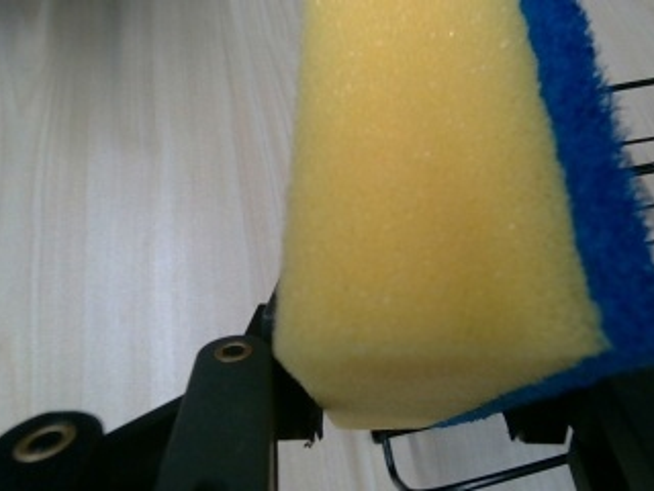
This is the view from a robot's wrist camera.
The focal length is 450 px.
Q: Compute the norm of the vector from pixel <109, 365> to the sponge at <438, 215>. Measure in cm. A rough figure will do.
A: 21 cm
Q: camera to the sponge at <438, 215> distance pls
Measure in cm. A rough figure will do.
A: 5 cm
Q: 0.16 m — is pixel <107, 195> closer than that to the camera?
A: no
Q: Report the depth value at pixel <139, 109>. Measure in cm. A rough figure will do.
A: 28 cm
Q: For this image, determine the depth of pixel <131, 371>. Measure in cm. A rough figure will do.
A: 22 cm
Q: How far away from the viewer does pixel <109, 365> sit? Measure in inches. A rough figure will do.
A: 9 in
